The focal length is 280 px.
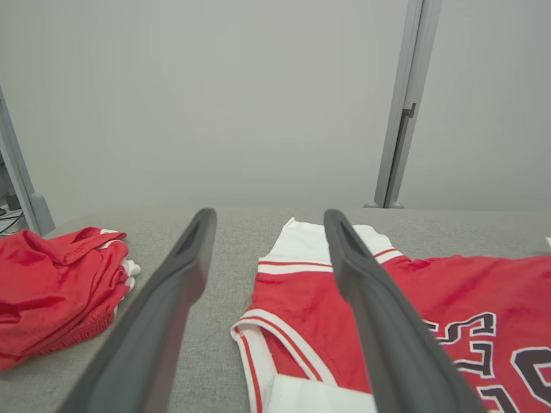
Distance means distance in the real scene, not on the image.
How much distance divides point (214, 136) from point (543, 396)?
2.267 ft

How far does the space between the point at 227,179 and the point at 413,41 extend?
54.5 centimetres

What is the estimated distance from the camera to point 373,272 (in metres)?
0.07

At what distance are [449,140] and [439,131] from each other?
36 mm

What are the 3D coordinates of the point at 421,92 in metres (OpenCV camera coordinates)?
(0.341, -0.266, 0.639)

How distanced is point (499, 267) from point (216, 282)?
0.991ft

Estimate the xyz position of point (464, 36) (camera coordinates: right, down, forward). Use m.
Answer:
(0.411, -0.371, 0.581)

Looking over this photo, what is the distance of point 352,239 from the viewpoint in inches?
3.43

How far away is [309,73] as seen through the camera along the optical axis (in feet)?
2.06

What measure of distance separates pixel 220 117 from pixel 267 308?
0.55 metres

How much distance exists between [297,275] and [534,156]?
2.574 feet

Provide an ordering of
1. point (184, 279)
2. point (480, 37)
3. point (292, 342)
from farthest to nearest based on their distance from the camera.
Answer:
point (480, 37) → point (292, 342) → point (184, 279)

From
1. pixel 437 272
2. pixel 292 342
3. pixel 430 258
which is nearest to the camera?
pixel 292 342

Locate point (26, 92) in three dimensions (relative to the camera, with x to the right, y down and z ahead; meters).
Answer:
(-0.618, -0.283, 0.673)

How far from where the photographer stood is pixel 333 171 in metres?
0.73

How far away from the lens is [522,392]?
0.19 meters

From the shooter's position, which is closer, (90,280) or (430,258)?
(90,280)

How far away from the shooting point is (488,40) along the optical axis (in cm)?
58.2

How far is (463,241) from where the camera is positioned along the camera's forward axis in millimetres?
367

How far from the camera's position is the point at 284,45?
1.981ft

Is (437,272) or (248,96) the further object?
(248,96)

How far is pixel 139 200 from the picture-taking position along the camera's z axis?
0.80m
